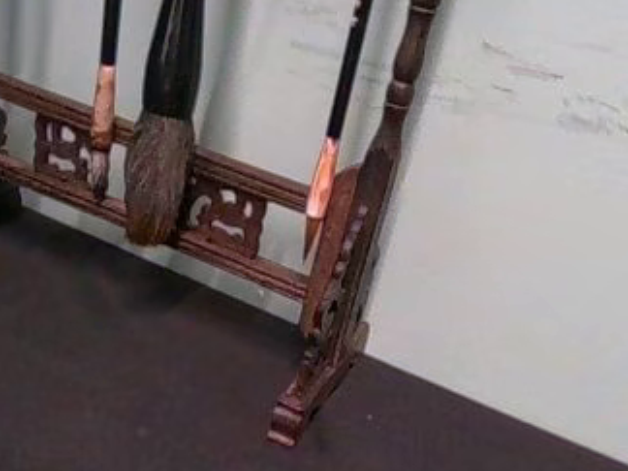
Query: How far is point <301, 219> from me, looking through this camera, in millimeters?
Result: Around 397 mm.
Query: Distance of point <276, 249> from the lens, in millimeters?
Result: Approximately 401 mm.
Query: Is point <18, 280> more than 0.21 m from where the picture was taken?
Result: Yes
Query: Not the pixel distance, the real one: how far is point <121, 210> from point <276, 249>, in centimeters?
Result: ~8.3 cm
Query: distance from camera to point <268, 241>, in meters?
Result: It's about 0.399 m away.
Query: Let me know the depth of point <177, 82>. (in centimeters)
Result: Estimated at 33.8 cm.
